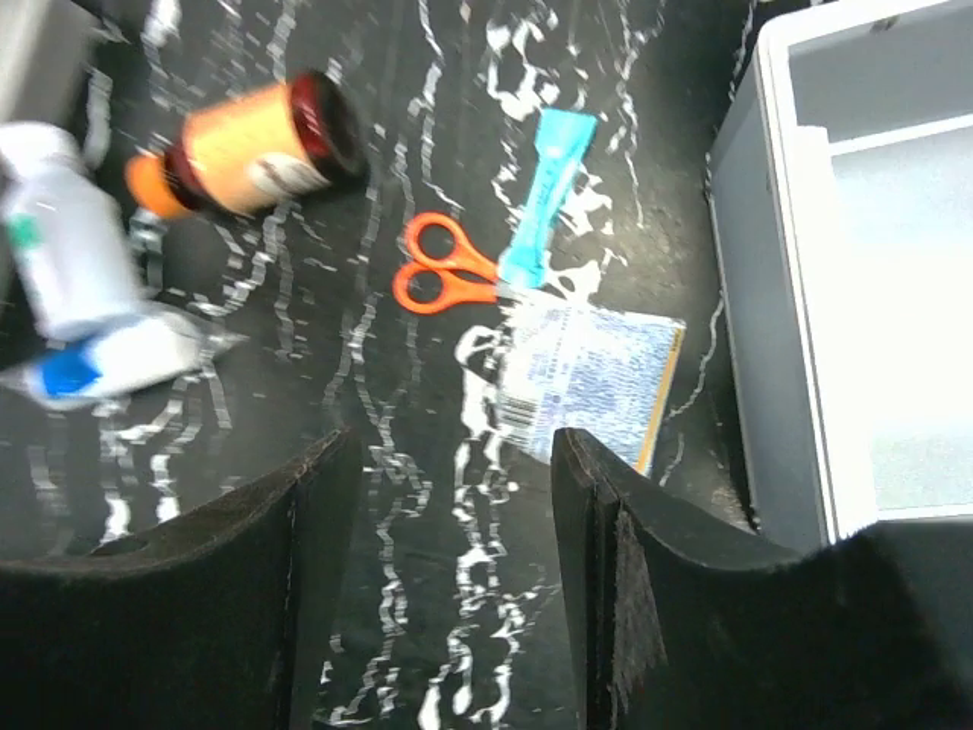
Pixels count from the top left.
**Quick question, how long is the brown bottle (centimeters)? A rough figure will do.**
11 centimetres.

**What's the range from the camera to the brown bottle (centimeters)? A rough figure will do.**
24 centimetres.

**How far into the scene is the orange cap, counting from the camera (centimeters)? A rough figure will do.**
27 centimetres.

